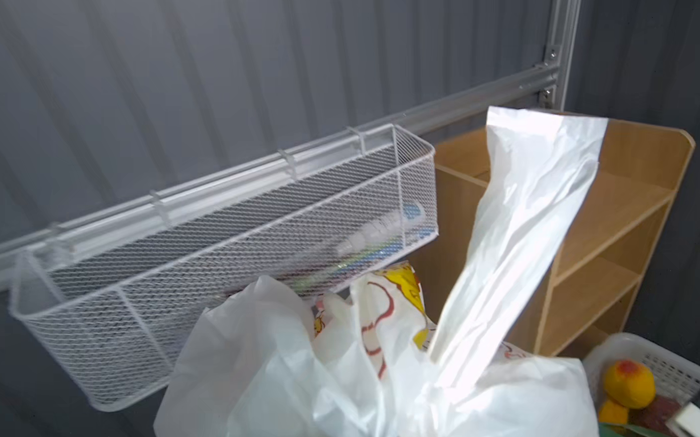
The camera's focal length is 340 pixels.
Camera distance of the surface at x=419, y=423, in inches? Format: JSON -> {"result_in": 3.3}
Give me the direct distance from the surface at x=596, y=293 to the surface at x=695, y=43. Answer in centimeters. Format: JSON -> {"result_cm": 35.9}
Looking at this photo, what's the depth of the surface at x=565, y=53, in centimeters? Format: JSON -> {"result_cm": 59.4}
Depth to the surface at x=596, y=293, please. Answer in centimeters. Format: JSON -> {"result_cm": 53.0}
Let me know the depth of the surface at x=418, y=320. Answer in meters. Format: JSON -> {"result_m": 0.110}
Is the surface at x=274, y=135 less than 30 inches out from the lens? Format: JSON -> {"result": true}
